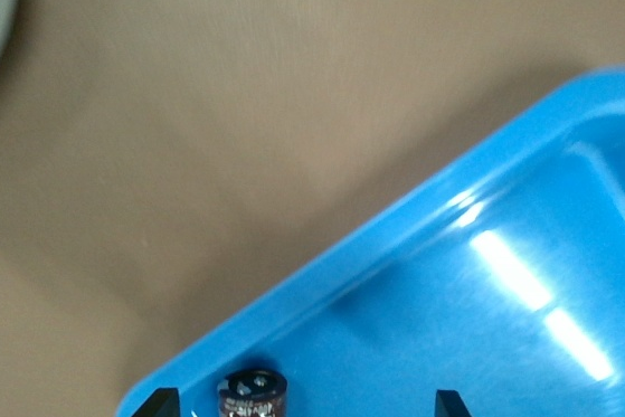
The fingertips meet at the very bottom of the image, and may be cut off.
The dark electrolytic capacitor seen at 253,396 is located 27 millimetres from the end effector's fingertips.
